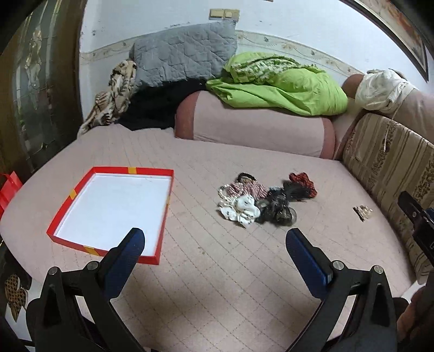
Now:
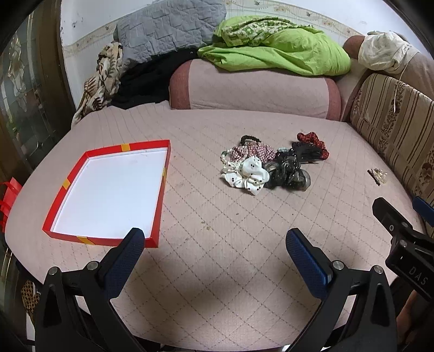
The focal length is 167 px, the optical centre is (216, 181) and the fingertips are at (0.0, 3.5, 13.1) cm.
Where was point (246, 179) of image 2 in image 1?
[239, 214]
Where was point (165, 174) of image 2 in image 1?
[168, 202]
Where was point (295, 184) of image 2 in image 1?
[282, 220]
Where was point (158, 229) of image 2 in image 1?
[160, 249]
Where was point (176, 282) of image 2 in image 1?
[173, 295]
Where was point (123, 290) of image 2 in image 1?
[123, 293]
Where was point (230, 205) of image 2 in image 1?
[224, 235]
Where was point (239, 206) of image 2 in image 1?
[231, 236]
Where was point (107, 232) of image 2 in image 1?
[111, 244]
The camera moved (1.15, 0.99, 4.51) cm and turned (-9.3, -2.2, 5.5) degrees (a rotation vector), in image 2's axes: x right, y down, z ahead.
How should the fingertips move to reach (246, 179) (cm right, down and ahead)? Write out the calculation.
Same point in image 1: (239, 214)
Lens distortion: small
With the camera's turn undone = (239, 214) rotated by (9.3, 2.2, -5.5) degrees = (247, 184)
Parallax in y = 184 - 179 = 5 px, too small to triangulate
Estimated depth ≈ 29.8 cm
Right of the camera ≈ 5.5 cm
Down from the camera ≈ -0.3 cm
Offset = (right, down, depth) - fingertips = (5.5, -0.3, 29.8) - (0.0, 3.5, 13.1) = (5.5, -3.8, 16.7) cm
Between the fingers? no
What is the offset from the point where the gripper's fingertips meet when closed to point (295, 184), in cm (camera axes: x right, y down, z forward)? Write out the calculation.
Same point in image 1: (282, 220)
Lens distortion: small
With the camera's turn undone = (282, 220) rotated by (9.3, 2.2, -5.5) degrees = (290, 186)
Parallax in x = 290 - 295 = -5 px, too small to triangulate
Estimated depth ≈ 29.5 cm
Right of the camera ≈ 15.2 cm
Down from the camera ≈ 0.7 cm
Offset = (right, down, depth) - fingertips = (15.2, 0.7, 29.5) - (0.0, 3.5, 13.1) = (15.2, -2.8, 16.4) cm
Between the fingers? no
